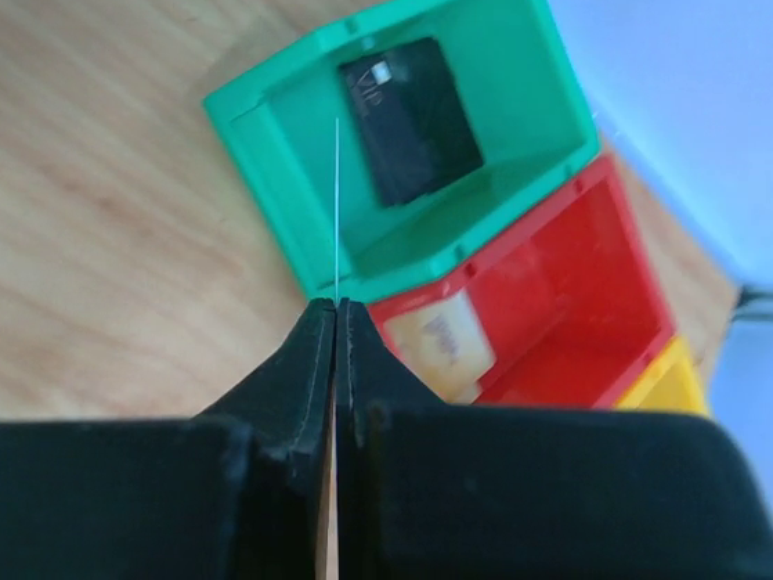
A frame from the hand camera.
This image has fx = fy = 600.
The black credit card is how far from the camera? In centimetres, please.
Somewhere near 35.7 cm.

Where in the image do you see a green bin, and how far from the camera (in centimetres)?
x=527, y=69, 33.1 cm

Find the pale card. Give the pixel, then the depth in centimetres.
x=448, y=335, 36.1 cm

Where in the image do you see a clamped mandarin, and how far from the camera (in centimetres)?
I can't find the clamped mandarin in this picture.

